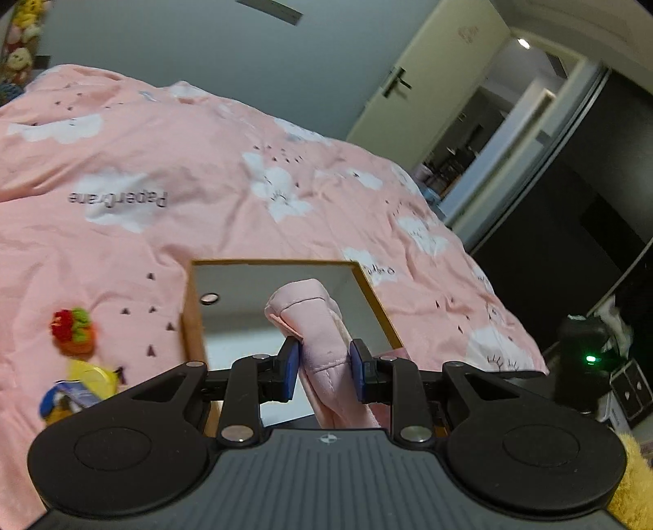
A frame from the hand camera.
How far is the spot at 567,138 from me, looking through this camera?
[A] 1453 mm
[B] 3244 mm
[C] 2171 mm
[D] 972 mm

[A]

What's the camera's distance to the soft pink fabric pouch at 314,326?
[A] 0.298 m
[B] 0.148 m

[B]

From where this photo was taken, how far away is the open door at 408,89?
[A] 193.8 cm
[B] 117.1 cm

[A]

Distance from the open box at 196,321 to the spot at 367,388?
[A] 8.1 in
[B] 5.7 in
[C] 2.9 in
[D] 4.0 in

[A]

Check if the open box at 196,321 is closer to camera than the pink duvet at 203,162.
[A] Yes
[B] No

[A]

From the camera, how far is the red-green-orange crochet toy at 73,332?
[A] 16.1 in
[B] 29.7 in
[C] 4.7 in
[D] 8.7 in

[D]

